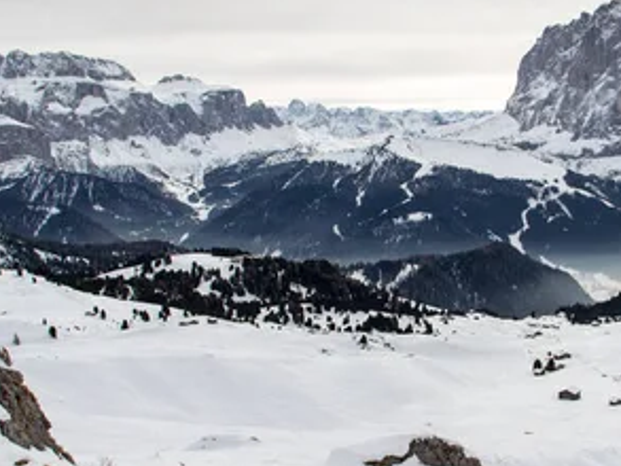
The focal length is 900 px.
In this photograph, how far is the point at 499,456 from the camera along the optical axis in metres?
48.0

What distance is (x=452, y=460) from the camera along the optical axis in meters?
43.2

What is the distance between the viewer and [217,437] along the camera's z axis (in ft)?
177

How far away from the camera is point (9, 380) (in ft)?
119

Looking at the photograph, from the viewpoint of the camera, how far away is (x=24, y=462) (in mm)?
30276

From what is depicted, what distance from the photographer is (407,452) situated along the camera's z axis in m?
43.6

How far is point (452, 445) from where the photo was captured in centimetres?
4377

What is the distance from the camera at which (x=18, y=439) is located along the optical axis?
32.4 metres

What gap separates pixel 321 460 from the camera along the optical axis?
4706 cm
